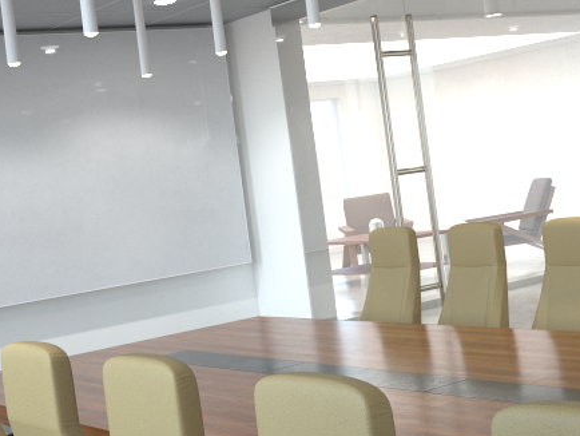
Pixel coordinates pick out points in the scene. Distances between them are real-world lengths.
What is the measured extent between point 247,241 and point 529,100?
4229 mm

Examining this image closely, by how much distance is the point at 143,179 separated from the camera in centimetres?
1175

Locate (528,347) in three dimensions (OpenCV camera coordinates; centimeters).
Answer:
(112, 60, 555)

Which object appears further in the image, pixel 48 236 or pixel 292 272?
pixel 292 272

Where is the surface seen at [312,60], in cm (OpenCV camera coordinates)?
(21, -150, 1127)

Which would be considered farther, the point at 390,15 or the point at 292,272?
the point at 292,272

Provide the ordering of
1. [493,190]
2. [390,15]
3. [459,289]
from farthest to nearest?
[390,15], [493,190], [459,289]

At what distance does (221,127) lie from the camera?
12264 millimetres

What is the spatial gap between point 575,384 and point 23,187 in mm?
7450

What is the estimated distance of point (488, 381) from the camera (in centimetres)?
486

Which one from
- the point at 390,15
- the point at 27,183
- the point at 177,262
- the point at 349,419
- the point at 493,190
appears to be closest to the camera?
the point at 349,419

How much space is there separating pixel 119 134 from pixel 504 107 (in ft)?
13.5

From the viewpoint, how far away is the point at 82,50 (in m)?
11.4

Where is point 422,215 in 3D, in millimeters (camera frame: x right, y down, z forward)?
(1153, -18, 10232)

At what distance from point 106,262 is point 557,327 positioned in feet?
19.5

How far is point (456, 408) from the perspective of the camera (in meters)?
4.44

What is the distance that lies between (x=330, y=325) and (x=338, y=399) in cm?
478

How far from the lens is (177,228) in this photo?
1193 cm

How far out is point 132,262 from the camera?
1165 cm

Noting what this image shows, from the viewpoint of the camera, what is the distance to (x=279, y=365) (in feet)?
19.6

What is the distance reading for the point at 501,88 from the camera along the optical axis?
924cm

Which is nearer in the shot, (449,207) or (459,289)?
(459,289)

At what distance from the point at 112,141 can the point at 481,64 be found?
3947 millimetres
